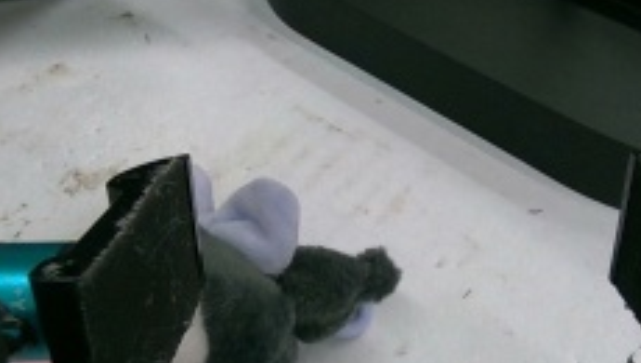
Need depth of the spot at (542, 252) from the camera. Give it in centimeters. 22
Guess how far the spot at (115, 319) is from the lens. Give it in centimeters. 8
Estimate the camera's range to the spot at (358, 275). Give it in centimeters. 17
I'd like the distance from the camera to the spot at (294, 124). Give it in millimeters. 263
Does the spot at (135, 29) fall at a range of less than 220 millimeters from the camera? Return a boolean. False
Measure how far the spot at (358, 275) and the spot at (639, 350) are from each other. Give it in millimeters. 99
